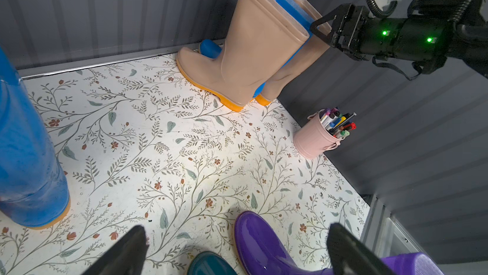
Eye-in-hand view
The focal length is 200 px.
<question>right shift needed to reach the beige boot at x=268, y=35? Write 1 for yes and 0 for no.</question>
<answer>1</answer>
<question>The beige boot at x=268, y=35 relative to the end effector axis, up/down, as seen from the wrist camera?</question>
<answer>up 0.049 metres</answer>
<question>Is the bright blue rubber rain boot at x=6, y=167 on the gripper's right or left side?</question>
<answer>left</answer>
